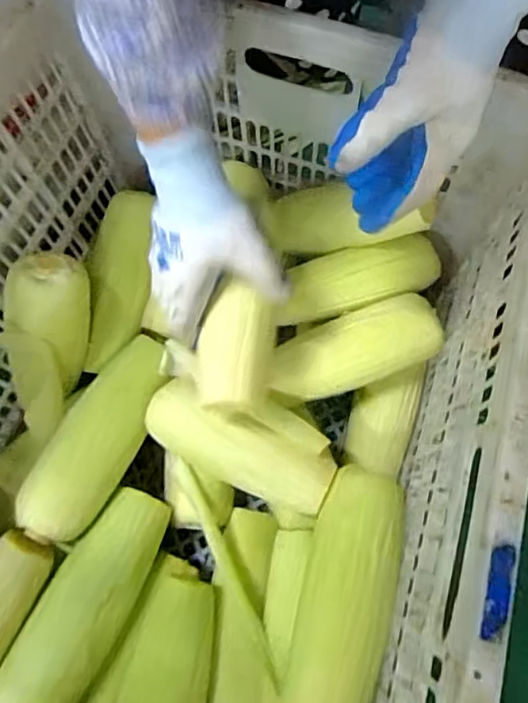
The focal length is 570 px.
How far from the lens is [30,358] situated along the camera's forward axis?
515 mm

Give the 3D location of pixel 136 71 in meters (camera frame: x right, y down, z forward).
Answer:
(-0.077, -0.170, 0.321)

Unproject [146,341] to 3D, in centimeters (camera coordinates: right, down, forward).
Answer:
(-10.9, -1.6, 55.2)

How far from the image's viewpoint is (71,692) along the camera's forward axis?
1.588ft

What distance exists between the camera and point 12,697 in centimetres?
46.7

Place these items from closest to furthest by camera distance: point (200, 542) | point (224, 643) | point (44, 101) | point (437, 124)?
point (437, 124) → point (44, 101) → point (224, 643) → point (200, 542)

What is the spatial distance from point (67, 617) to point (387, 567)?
0.797 ft

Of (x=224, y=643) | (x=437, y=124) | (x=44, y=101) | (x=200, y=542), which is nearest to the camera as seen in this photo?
(x=437, y=124)

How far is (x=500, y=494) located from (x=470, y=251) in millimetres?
285

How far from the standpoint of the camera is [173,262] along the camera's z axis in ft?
1.328

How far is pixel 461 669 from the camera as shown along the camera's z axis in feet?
0.954

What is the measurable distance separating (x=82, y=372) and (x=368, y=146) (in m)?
0.391

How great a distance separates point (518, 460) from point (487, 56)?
21.6 cm

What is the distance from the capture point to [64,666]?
48.0 centimetres

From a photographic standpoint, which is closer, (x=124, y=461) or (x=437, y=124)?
(x=437, y=124)

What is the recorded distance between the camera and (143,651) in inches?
19.53

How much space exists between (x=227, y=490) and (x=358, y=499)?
5.29 inches

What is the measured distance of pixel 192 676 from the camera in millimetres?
487

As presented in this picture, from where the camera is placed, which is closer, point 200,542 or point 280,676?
point 280,676

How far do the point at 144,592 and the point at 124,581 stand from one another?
0.107 feet

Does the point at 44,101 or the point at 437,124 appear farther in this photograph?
the point at 44,101

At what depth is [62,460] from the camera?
51.3 cm

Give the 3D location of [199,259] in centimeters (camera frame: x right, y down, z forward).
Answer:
(-4.5, -6.8, 40.1)
